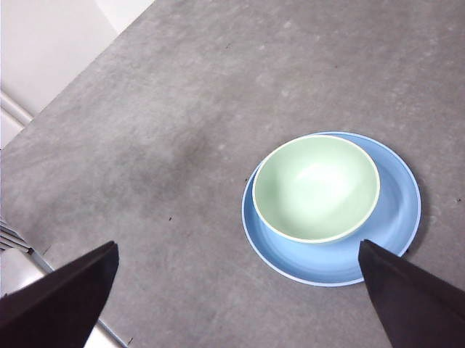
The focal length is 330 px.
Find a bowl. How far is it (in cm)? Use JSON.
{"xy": [316, 187], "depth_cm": 42.5}
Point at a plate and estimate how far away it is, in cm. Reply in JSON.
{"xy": [402, 211], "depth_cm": 36.8}
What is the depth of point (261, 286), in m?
0.38
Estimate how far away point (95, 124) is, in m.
0.66
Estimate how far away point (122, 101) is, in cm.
67.3
